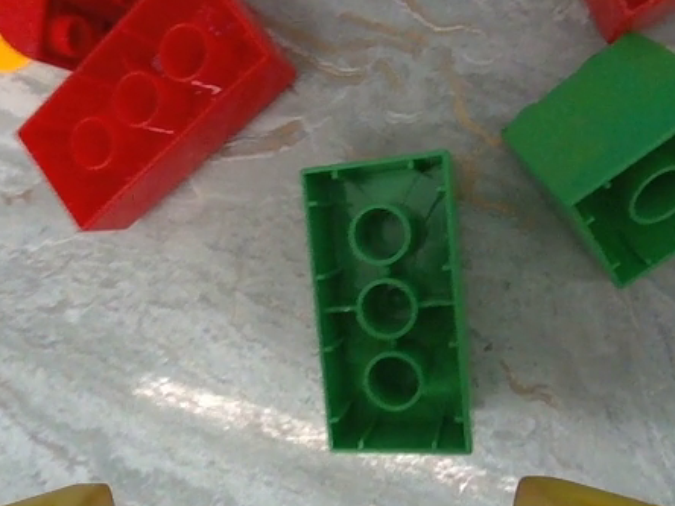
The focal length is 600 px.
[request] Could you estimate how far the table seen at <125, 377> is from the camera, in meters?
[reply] 0.171
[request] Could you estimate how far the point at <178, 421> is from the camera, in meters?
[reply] 0.167
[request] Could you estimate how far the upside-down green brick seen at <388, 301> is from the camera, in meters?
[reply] 0.136
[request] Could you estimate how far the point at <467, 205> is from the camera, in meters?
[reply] 0.143
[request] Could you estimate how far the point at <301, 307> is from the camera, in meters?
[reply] 0.155
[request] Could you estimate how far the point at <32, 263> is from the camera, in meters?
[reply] 0.177
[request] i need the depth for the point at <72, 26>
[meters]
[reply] 0.139
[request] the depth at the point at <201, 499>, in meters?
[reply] 0.167
